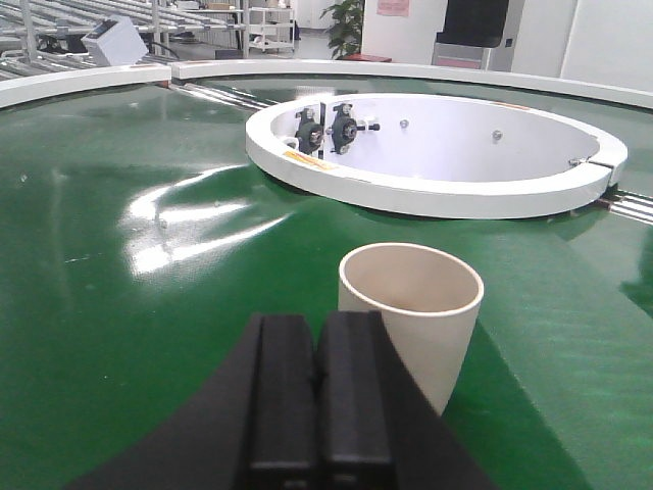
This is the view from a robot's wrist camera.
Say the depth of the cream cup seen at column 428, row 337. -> It's roughly 254 mm from the lens.
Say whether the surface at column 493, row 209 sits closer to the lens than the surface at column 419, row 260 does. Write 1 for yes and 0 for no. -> 0
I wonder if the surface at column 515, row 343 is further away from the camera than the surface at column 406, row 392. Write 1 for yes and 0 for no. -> 1
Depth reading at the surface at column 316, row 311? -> I'd say 408 mm.
